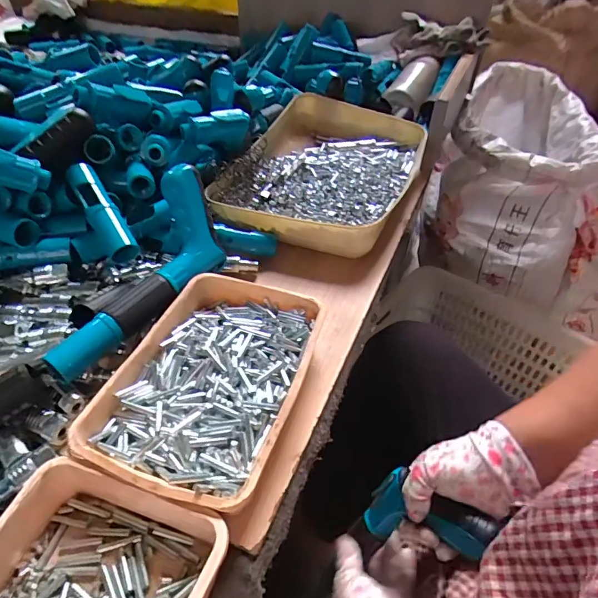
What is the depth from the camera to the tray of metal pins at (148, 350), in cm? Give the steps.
Opposite edges: (246, 280), (149, 492)
Real size across the view ~ 19.5 cm
Size in the image = sqrt((246 - 149)**2 + (492 - 280)**2) = 233 px
Focal length ~ 420 px
Distance from the camera = focal length * real size / size in the image = 420 * 19.5 / 233 = 35.2 cm
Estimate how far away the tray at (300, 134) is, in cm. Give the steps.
Opposite edges: (206, 197), (427, 133)
Real size across the view ~ 33.4 cm
Size in the image = sqrt((427 - 206)**2 + (197 - 133)**2) = 230 px
Distance from the camera = focal length * real size / size in the image = 420 * 33.4 / 230 = 61.0 cm
